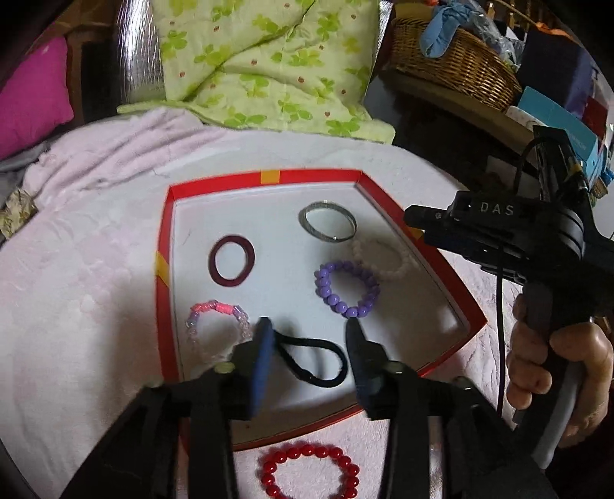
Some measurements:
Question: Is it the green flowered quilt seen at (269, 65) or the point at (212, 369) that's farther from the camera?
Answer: green flowered quilt seen at (269, 65)

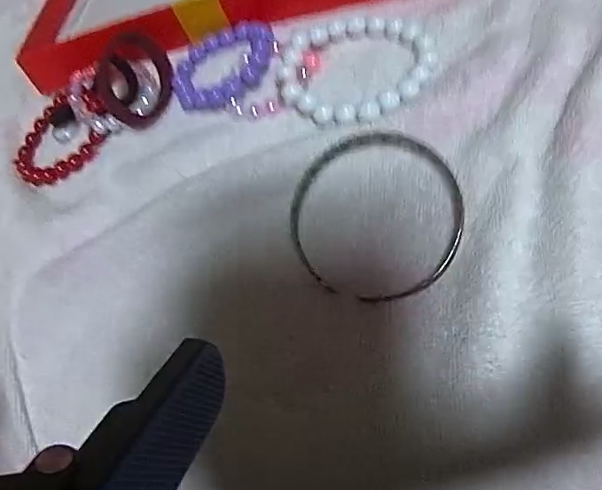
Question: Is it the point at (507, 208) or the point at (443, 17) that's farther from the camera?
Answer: point at (443, 17)

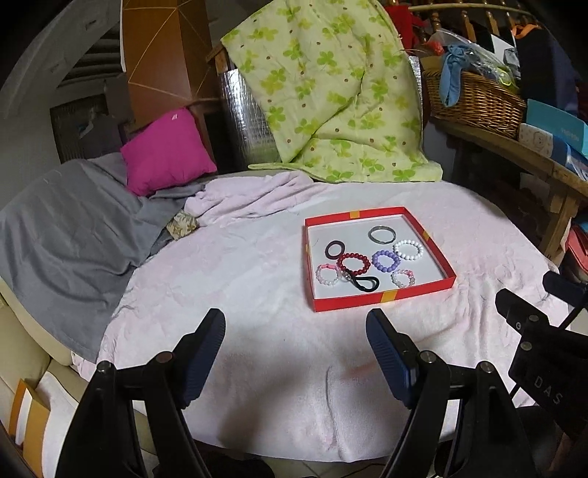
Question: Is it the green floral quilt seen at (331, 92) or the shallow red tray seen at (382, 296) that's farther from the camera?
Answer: green floral quilt

